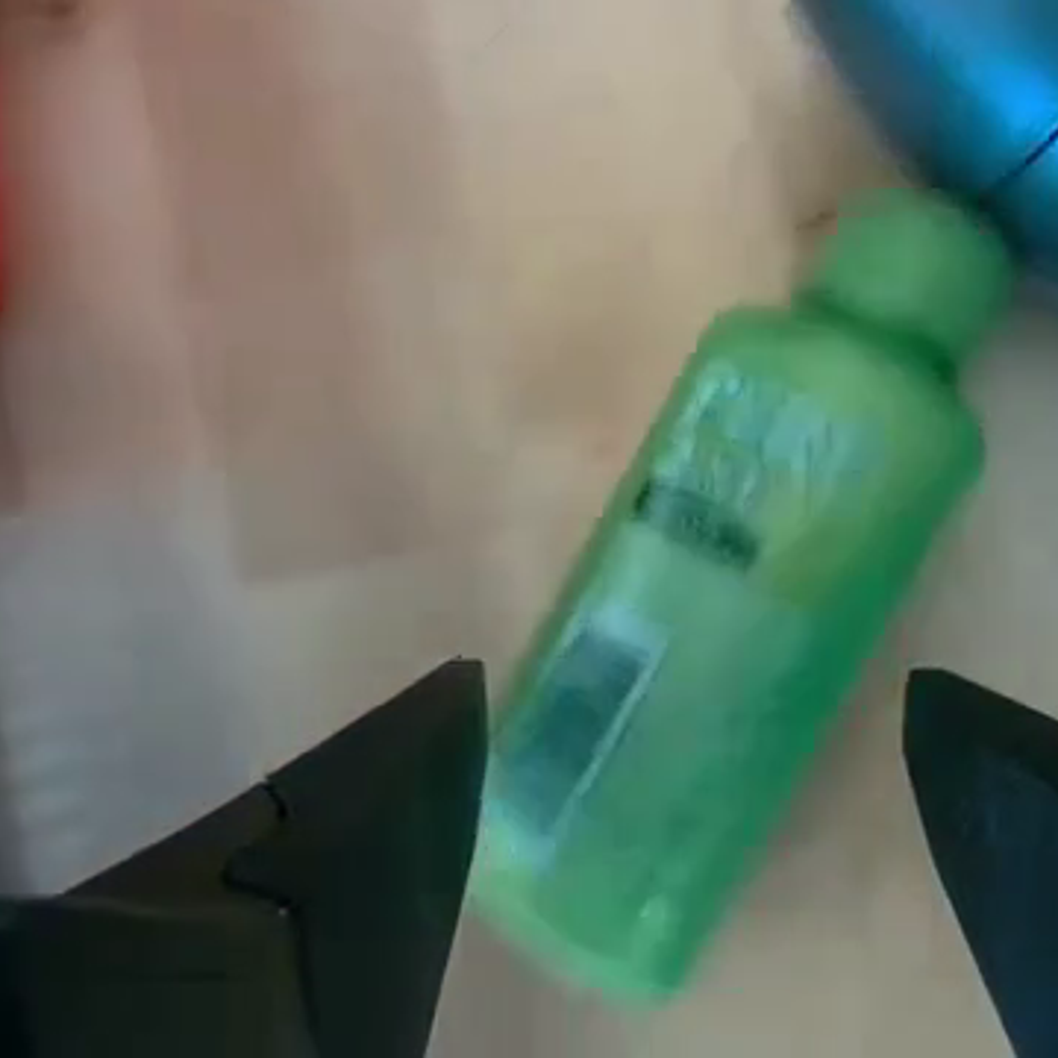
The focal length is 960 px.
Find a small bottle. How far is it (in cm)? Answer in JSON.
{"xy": [727, 677], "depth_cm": 12.4}
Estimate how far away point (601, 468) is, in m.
0.18
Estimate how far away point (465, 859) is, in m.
0.10
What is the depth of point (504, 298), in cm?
18.2
